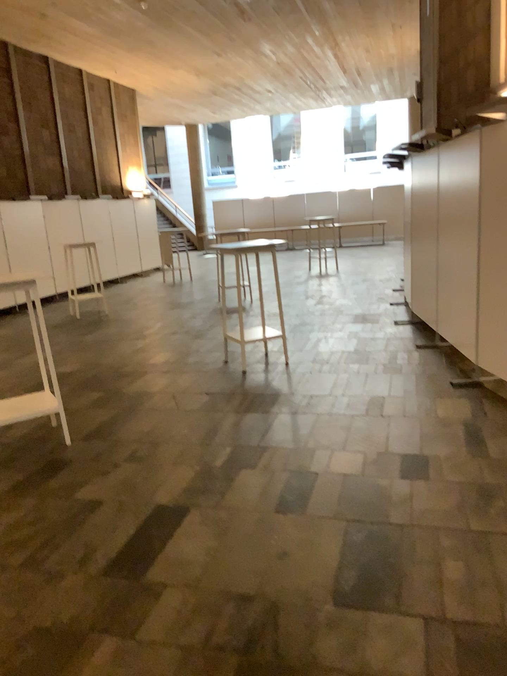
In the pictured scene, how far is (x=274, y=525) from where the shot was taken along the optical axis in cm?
274

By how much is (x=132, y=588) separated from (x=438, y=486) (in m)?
1.66

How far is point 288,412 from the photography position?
14.0ft

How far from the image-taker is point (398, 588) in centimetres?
222

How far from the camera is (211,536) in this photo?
2691 millimetres

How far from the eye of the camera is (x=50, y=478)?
3.47 m

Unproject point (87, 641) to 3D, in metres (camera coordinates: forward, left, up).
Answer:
(2.07, 0.61, -1.15)

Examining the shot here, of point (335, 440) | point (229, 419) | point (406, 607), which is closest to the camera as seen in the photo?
point (406, 607)

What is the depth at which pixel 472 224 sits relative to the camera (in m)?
4.38

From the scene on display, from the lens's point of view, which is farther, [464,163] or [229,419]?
[464,163]

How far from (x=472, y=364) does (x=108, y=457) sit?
2.96 m

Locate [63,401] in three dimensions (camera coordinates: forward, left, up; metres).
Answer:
(4.77, 1.61, -0.60)

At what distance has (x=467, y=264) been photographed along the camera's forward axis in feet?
14.9

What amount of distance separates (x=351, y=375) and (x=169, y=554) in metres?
2.76

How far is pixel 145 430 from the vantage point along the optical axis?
4.11 m

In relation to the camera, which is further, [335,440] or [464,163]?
[464,163]

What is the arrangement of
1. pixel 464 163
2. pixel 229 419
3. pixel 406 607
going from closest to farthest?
pixel 406 607 → pixel 229 419 → pixel 464 163

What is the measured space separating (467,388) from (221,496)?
7.77 ft

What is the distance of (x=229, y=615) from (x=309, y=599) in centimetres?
31

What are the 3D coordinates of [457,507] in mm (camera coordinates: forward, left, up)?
(2791, -1017, -877)

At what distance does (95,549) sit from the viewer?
266 cm

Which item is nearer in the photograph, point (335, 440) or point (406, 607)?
point (406, 607)

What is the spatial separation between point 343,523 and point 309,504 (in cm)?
24
